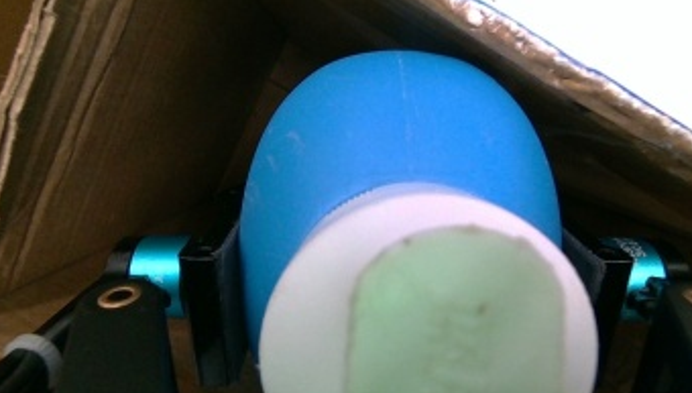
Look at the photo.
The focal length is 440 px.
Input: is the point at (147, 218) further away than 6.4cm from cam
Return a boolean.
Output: True
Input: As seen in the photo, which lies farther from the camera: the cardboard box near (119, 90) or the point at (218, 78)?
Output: The point at (218, 78)
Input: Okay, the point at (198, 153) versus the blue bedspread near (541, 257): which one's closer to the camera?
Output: Not in the image
